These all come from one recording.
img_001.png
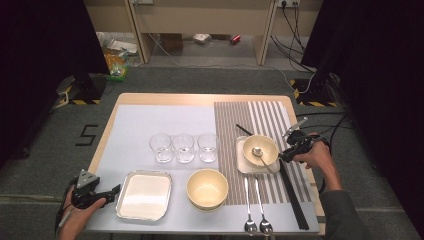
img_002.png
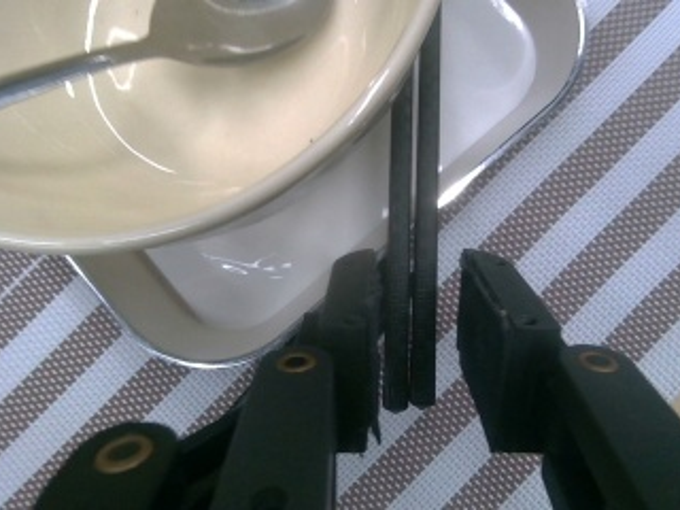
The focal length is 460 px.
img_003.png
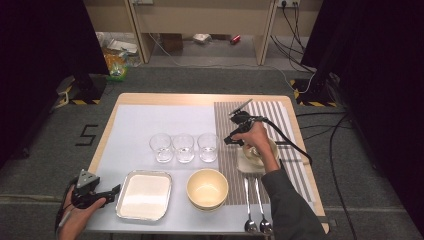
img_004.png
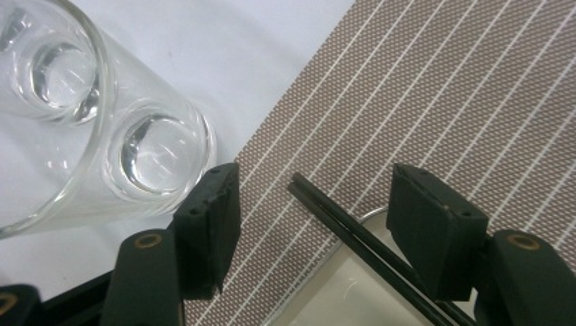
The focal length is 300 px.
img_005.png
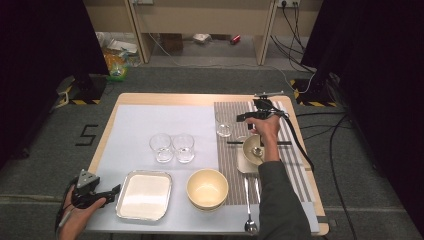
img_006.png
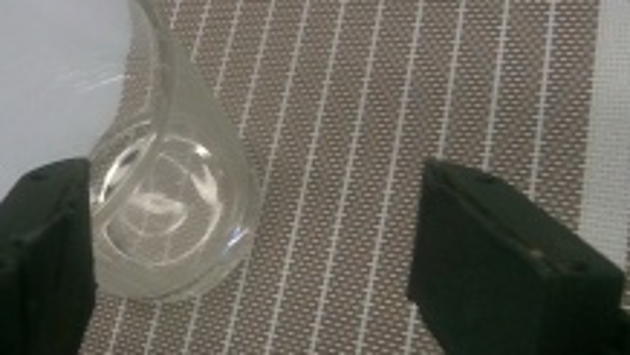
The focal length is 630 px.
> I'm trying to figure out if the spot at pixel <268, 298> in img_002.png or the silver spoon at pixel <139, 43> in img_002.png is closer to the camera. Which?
the silver spoon at pixel <139, 43> in img_002.png
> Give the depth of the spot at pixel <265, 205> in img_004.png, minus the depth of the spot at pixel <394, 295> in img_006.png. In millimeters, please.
-36 millimetres
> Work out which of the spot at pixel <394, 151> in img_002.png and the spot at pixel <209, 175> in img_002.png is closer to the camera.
the spot at pixel <394, 151> in img_002.png
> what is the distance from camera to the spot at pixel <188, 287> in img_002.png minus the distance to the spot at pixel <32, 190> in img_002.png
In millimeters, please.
40 millimetres
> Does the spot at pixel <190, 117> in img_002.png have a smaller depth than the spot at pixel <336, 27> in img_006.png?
yes
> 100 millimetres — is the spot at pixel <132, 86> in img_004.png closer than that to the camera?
no
